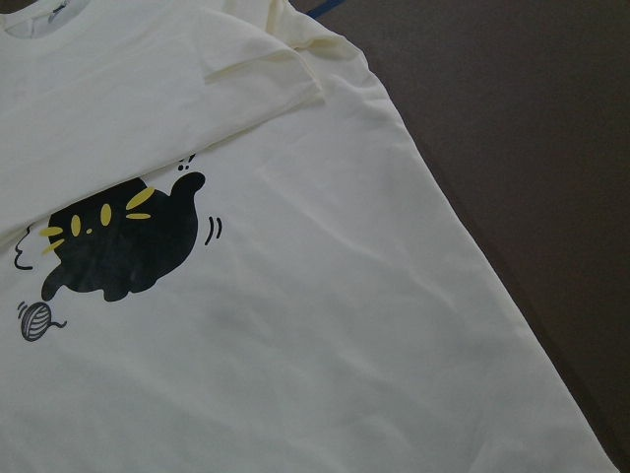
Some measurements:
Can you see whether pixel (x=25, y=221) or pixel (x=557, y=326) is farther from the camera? pixel (x=25, y=221)
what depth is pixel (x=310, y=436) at approximately 267 mm
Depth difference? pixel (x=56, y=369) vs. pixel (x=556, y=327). approximately 94 mm
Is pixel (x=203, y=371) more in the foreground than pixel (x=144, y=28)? yes
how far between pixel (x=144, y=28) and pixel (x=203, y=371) approximately 326 mm
